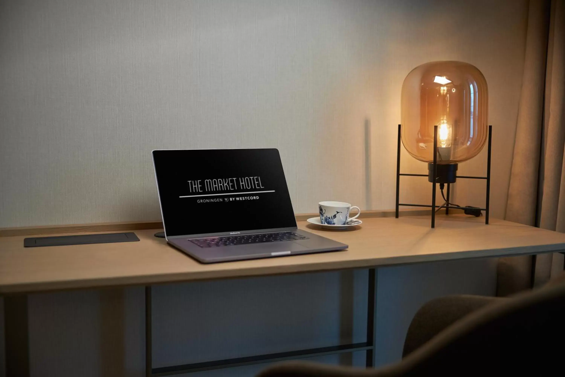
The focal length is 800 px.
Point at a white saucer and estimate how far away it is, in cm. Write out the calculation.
Pixel: (334, 226)
Edge pixels: (306, 220), (362, 223)
Apparent size = √((362 - 306)² + (223 - 220)²) = 56 px
True size ≈ 14.9 cm
Distance = focal length × true size / apparent size = 800 × 14.9 / 56 = 212.9 cm
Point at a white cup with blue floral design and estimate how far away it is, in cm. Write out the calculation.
Pixel: (336, 212)
Edge pixels: (320, 212), (360, 213)
Apparent size = √((360 - 320)² + (213 - 212)²) = 40 px
True size ≈ 10.6 cm
Distance = focal length × true size / apparent size = 800 × 10.6 / 40 = 212.0 cm
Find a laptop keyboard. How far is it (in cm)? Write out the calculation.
Pixel: (246, 239)
Edge pixels: (190, 240), (307, 237)
Apparent size = √((307 - 190)² + (240 - 237)²) = 117 px
True size ≈ 27.9 cm
Distance = focal length × true size / apparent size = 800 × 27.9 / 117 = 190.8 cm
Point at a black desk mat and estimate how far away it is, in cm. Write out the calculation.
Pixel: (80, 239)
Edge pixels: (24, 243), (137, 236)
Apparent size = √((137 - 24)² + (243 - 236)²) = 113 px
True size ≈ 27.1 cm
Distance = focal length × true size / apparent size = 800 × 27.1 / 113 = 191.9 cm
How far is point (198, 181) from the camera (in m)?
1.963
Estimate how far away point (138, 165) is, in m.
2.070
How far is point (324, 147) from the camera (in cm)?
225.3
